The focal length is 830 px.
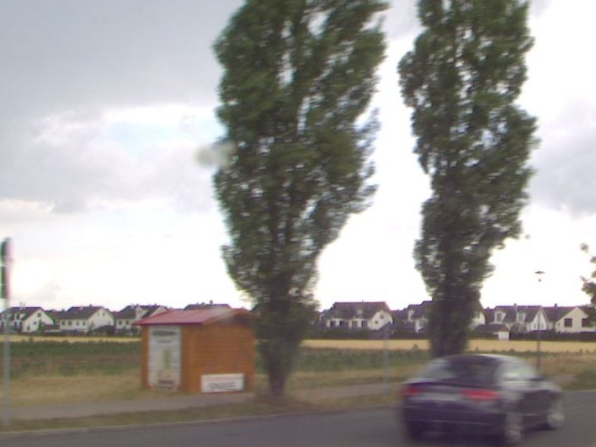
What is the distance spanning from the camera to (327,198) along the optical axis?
746 inches

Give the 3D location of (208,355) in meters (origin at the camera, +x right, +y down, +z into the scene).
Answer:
(-2.57, 3.70, 24.39)

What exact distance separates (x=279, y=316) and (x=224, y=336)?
23.0ft

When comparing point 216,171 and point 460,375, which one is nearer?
point 460,375

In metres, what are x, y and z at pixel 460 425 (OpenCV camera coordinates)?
(2.36, 2.82, 11.70)

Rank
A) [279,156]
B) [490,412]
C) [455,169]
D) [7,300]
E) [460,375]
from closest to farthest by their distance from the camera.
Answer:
[490,412], [460,375], [7,300], [279,156], [455,169]

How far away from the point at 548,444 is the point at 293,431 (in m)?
4.52

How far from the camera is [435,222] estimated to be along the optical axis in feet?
77.3

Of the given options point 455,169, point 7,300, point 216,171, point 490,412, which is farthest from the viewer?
point 455,169

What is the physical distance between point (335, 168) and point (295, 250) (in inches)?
73.8

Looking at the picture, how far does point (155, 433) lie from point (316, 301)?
17.5 feet

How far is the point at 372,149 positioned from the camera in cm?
1894

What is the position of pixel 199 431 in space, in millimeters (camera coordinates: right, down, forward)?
(-1749, 3565, 14841)

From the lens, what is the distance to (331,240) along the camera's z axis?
1834 cm

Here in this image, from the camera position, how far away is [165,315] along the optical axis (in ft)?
84.5

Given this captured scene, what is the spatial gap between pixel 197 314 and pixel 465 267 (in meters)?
7.96

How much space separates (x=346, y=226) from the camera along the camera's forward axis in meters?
18.3

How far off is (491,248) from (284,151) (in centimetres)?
872

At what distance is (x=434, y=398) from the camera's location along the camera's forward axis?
1205 centimetres

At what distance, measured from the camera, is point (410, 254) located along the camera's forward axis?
79.2 feet

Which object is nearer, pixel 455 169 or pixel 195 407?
pixel 195 407

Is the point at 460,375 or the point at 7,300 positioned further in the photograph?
the point at 7,300

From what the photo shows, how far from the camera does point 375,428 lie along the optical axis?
14884 mm
